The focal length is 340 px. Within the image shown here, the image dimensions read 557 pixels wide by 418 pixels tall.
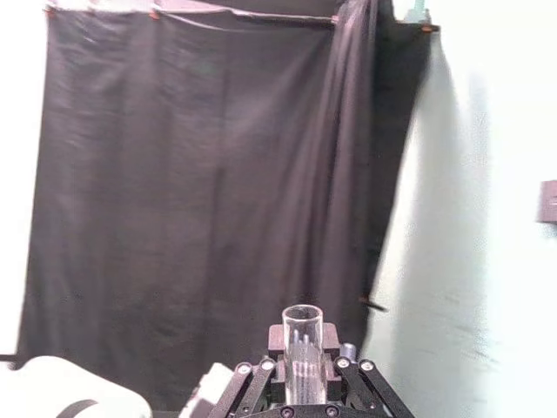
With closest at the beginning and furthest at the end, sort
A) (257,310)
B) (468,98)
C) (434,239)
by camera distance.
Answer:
(468,98) → (434,239) → (257,310)

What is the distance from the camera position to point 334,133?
1145mm

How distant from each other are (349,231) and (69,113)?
1092 millimetres

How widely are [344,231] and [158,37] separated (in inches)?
38.42

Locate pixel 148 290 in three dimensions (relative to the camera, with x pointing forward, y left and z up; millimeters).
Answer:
(1243, 486, -277)

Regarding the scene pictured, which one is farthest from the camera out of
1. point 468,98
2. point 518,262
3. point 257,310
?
point 257,310

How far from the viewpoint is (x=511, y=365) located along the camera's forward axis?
2.628 ft

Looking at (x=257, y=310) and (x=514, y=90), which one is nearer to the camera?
(x=514, y=90)

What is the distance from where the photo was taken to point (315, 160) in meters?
1.16

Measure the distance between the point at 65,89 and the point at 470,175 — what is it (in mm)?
1397

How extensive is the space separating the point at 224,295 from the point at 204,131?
1.966ft

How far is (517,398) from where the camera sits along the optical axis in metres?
0.77

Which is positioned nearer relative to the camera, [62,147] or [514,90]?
[514,90]

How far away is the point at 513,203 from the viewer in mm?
838

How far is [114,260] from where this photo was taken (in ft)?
4.09

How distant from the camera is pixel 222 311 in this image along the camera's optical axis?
123.6cm

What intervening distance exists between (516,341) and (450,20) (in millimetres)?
929

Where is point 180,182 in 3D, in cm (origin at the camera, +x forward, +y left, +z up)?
(124.0, 36.7, 11.6)

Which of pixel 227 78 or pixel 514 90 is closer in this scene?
pixel 514 90

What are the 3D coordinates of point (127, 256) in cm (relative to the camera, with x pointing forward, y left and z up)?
(124.5, 56.3, -15.3)

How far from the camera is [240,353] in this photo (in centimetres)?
123.6

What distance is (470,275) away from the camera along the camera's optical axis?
949 millimetres

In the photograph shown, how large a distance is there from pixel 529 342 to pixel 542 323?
0.06 metres
